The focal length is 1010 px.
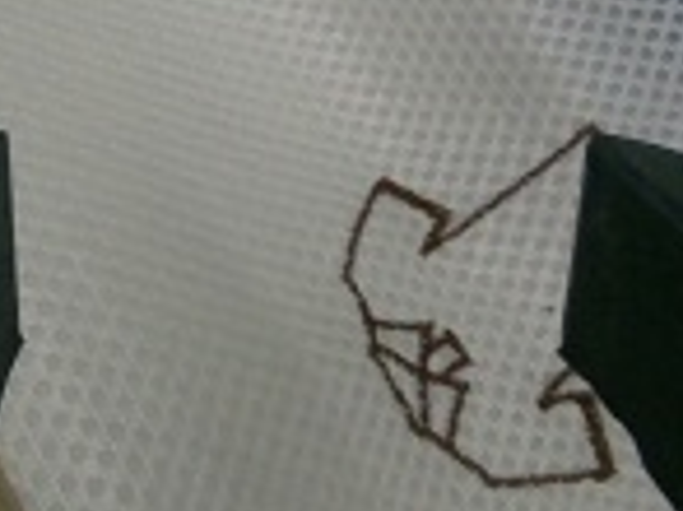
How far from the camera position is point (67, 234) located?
167mm

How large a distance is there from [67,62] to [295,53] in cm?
4.3

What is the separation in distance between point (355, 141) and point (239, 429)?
57 mm

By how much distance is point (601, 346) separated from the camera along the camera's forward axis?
3.99 inches

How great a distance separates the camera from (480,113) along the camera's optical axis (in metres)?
0.191

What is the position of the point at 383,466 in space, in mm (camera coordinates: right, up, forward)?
(6, -34, 171)

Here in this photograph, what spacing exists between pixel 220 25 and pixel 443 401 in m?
0.079

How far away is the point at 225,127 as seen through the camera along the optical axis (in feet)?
0.599

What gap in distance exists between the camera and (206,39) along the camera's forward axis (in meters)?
0.187

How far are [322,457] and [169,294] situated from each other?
3.6 centimetres

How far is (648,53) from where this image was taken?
19.2 cm

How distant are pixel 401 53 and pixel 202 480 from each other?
0.283 ft

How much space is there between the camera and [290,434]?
6.63 inches

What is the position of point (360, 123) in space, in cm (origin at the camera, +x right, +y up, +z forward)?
(0.3, 2.5, 18.9)

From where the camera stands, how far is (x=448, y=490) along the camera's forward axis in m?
0.173

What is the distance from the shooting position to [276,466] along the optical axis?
0.166 metres

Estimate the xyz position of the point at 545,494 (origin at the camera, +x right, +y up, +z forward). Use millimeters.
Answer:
(33, -39, 177)

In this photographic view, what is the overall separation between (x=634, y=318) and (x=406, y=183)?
95 mm
